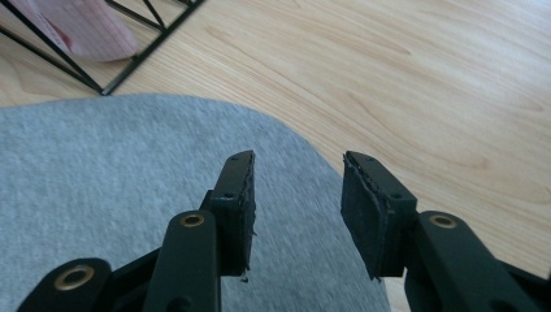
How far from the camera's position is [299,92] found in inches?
7.63

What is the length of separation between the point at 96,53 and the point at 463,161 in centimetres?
24.7

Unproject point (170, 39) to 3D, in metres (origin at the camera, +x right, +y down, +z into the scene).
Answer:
(-0.076, -0.085, 0.206)

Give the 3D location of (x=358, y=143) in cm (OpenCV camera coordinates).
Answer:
(5.4, -0.8, 18.2)

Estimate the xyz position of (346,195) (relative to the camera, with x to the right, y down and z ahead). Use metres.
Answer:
(0.024, 0.013, 0.095)

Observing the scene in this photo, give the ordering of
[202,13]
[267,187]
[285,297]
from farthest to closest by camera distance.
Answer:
[202,13]
[267,187]
[285,297]

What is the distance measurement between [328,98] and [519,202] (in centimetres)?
13.4

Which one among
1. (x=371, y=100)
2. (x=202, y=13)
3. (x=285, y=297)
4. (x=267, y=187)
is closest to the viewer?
(x=285, y=297)

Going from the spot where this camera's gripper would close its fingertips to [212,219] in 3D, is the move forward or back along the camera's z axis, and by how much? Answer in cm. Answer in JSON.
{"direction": "back", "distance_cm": 4.1}

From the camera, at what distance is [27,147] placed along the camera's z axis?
0.164 metres

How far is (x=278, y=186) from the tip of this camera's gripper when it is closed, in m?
0.054

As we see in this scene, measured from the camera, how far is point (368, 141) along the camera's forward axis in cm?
18.3

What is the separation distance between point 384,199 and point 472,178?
0.142 m

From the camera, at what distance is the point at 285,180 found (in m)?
0.166

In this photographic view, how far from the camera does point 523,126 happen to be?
0.192m

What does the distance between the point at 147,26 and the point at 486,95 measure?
25.2cm

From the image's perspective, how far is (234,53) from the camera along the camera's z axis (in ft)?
0.667

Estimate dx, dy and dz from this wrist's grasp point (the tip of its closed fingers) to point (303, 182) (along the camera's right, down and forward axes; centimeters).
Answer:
(0.8, 0.9, 5.3)

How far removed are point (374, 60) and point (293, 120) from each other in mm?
80

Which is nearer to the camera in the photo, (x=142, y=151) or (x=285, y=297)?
(x=285, y=297)

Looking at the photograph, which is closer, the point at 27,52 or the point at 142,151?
the point at 142,151

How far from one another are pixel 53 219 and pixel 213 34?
156mm

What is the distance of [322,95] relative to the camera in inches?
7.63

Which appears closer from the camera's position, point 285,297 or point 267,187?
point 285,297

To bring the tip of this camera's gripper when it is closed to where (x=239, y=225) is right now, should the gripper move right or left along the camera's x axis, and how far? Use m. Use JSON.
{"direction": "left", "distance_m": 0.018}

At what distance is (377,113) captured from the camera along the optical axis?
191 mm

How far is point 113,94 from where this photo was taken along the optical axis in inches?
7.34
